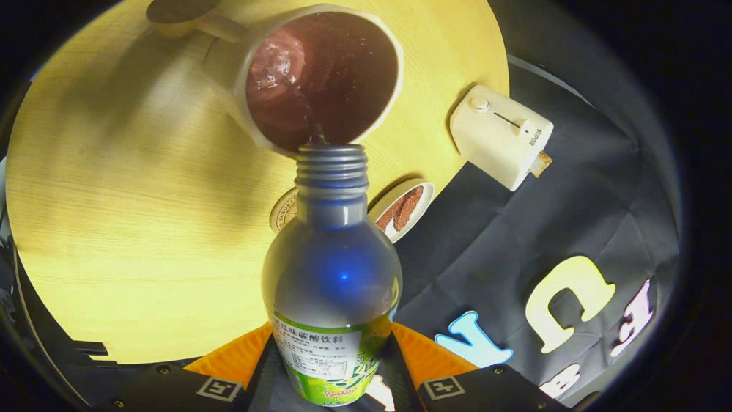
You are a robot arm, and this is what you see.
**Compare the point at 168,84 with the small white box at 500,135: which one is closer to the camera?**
The point at 168,84.

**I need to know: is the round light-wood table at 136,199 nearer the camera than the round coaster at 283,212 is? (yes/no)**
Yes.

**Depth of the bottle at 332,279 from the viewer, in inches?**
3.0 inches.

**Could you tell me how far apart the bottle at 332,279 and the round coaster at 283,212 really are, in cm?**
22.2 centimetres.

